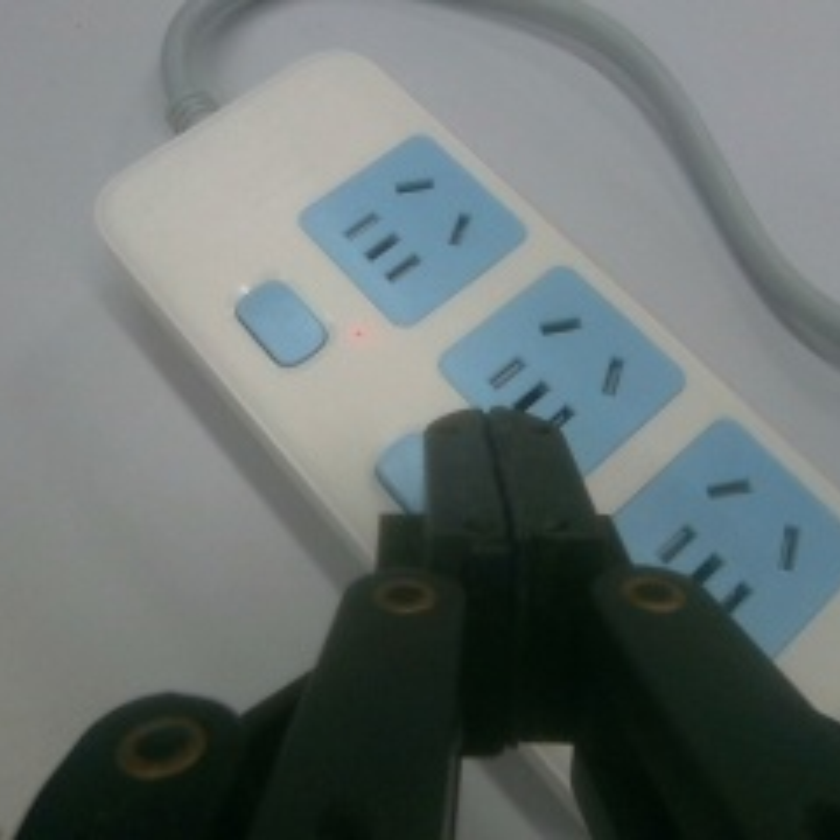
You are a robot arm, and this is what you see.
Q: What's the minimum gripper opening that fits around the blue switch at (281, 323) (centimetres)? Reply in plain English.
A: The blue switch at (281, 323): about 1.1 cm.
